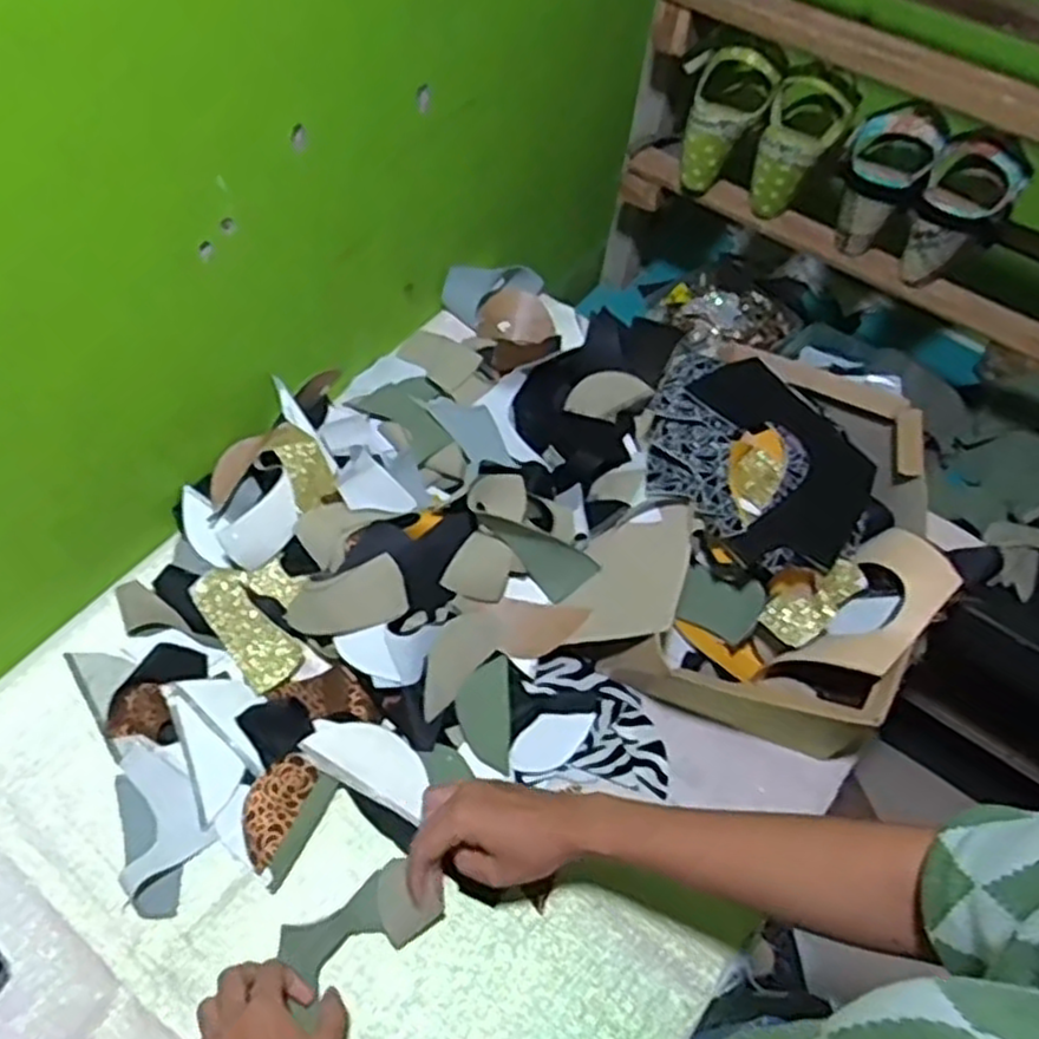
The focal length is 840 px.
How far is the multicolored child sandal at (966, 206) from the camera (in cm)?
82.0
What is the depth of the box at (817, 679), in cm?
73.5
